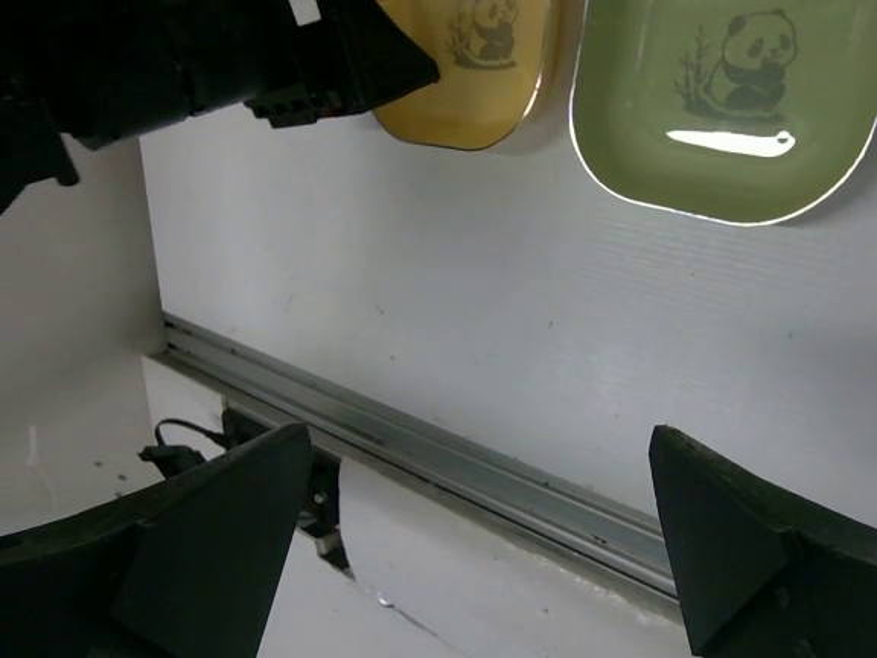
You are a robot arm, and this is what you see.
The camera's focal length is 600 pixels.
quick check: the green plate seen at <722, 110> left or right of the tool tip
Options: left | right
right

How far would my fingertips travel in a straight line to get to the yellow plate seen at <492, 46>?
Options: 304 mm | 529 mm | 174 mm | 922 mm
304 mm

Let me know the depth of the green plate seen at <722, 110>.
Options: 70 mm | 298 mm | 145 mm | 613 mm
298 mm

